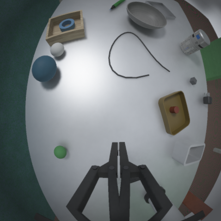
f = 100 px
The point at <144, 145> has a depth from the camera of 26 cm.
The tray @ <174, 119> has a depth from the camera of 27 cm.
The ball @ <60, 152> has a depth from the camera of 21 cm.
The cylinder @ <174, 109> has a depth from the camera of 25 cm.
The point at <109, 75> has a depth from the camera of 25 cm.
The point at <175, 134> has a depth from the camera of 25 cm.
